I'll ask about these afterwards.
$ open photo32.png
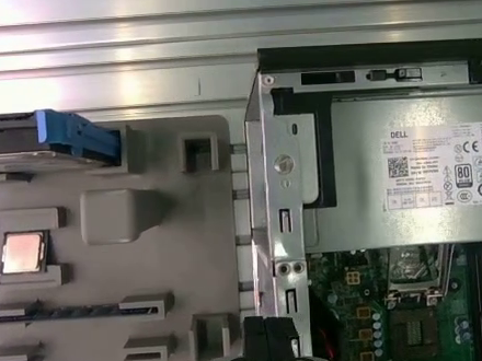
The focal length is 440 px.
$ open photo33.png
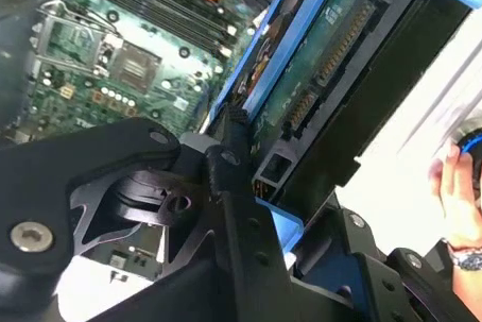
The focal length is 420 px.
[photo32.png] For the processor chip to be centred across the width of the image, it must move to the right.
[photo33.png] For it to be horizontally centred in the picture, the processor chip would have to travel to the right.
